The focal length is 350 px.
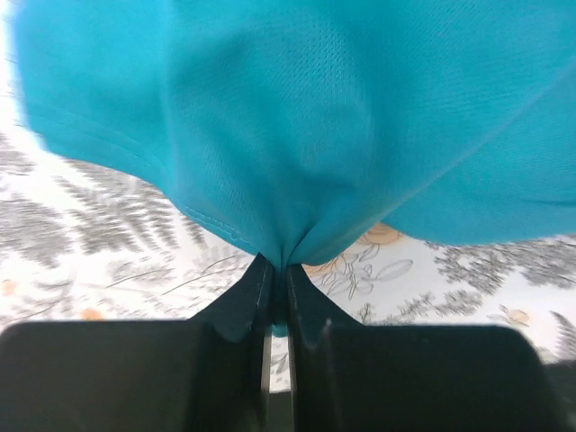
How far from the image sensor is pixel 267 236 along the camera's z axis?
140 mm

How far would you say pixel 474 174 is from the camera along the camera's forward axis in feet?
0.456

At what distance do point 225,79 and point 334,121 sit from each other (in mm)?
45

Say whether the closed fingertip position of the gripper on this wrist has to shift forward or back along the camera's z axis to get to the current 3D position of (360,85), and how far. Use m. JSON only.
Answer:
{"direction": "back", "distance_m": 0.020}

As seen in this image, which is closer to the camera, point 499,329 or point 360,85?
point 499,329

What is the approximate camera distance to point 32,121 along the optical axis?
0.171 m

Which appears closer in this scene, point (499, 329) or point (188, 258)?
point (499, 329)

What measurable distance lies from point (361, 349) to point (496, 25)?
0.130m

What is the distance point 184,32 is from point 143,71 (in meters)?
0.024

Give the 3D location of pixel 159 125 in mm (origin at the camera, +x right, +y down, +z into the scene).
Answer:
(-52, -40, 152)

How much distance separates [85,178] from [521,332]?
0.204 m

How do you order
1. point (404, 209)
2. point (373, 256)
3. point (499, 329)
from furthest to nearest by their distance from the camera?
point (373, 256)
point (404, 209)
point (499, 329)

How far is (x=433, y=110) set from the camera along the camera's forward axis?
12.9 cm

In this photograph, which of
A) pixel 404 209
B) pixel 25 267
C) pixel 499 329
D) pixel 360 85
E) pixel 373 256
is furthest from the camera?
pixel 25 267

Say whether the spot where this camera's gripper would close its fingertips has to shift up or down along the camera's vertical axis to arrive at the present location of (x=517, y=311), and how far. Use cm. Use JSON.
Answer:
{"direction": "down", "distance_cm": 2.9}

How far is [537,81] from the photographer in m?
0.120

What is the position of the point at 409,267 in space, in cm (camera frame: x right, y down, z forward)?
(6.4, 2.4, 17.7)

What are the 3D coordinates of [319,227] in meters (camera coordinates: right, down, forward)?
(0.016, 0.003, 0.143)

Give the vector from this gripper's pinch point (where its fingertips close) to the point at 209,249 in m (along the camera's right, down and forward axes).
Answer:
(-0.039, -0.001, 0.048)

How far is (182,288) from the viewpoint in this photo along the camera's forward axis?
8.58 inches

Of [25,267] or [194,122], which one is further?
[25,267]

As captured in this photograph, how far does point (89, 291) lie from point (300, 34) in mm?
212

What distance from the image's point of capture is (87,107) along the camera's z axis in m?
0.158

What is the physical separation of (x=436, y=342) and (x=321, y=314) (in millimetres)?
52

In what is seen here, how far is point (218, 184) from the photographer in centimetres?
14.2

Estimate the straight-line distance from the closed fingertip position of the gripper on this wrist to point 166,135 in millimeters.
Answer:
72

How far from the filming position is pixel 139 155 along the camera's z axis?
166mm
